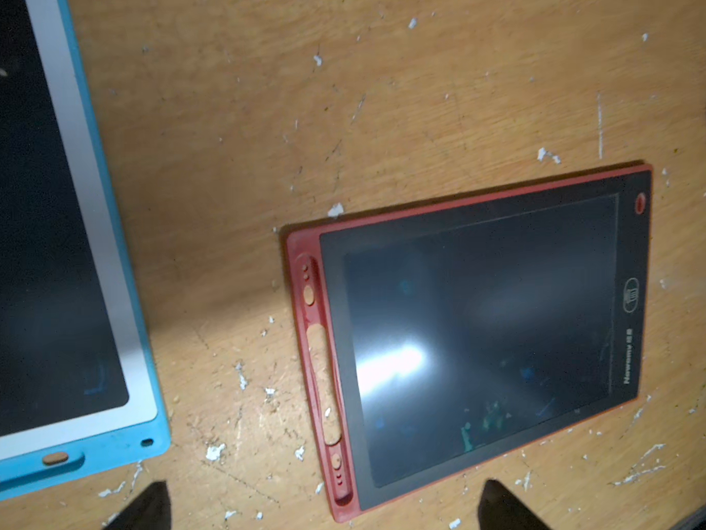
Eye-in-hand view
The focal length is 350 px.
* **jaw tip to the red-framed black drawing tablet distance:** 5.1 in.
